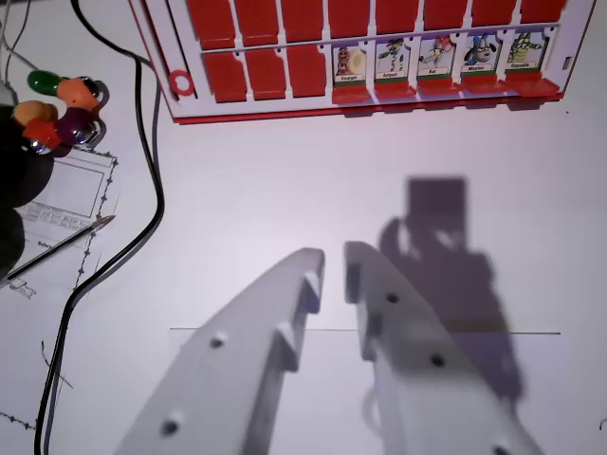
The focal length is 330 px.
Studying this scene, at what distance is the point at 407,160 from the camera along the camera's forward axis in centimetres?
26.6

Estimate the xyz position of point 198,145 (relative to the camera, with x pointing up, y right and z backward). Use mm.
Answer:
(61, -92, -285)

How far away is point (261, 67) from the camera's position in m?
0.248

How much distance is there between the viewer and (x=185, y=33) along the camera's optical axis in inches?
9.30

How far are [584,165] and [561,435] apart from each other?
0.201 metres

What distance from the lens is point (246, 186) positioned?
277 millimetres

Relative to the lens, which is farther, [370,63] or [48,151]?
[48,151]

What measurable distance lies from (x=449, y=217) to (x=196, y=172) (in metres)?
0.211

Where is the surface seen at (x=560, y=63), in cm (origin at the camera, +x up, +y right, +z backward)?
(11.1, 18.5, -23.7)

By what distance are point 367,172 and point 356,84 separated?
6.9 cm

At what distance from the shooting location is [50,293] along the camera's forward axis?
285 mm

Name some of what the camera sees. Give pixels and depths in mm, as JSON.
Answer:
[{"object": "white table", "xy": [285, 190], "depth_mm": 274}, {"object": "pencil", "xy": [62, 245], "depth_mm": 288}, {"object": "board", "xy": [379, 106], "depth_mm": 271}]

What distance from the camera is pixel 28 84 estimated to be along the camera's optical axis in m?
0.283

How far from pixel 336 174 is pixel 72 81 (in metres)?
0.238

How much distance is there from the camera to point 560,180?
253 millimetres

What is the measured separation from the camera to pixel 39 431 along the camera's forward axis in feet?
0.889

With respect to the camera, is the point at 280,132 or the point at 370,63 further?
the point at 280,132
